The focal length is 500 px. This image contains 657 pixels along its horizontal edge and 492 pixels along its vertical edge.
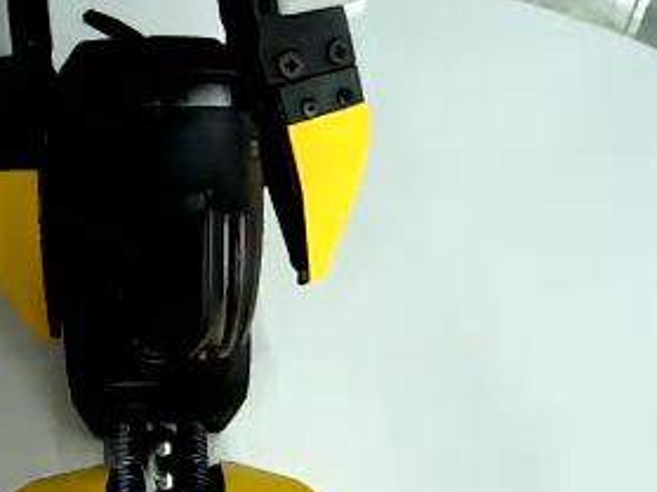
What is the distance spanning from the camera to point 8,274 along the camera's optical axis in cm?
9.8

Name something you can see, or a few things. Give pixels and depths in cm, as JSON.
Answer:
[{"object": "blade hook", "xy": [156, 467], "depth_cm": 11.0}]

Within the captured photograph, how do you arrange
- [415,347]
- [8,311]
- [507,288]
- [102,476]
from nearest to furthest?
1. [102,476]
2. [8,311]
3. [415,347]
4. [507,288]

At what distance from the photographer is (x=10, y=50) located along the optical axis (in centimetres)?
7.4

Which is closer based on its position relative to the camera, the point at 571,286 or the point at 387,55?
the point at 571,286

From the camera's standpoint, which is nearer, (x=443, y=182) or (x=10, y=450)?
(x=10, y=450)

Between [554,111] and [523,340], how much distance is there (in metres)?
0.191

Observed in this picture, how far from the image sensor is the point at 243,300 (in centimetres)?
9.4

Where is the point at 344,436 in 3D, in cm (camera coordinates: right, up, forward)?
(0.8, -5.6, 14.1)

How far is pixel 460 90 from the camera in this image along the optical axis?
0.939 feet

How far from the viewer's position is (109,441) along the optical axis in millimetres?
116

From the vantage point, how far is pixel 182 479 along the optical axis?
11.1 centimetres

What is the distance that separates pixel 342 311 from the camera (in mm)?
167

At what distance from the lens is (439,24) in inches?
14.31

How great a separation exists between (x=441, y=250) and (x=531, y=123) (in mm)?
140

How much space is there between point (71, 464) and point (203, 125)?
0.098 metres

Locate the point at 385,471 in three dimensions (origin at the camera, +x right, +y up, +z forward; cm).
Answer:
(2.1, -6.5, 13.7)

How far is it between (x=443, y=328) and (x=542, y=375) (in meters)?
0.045
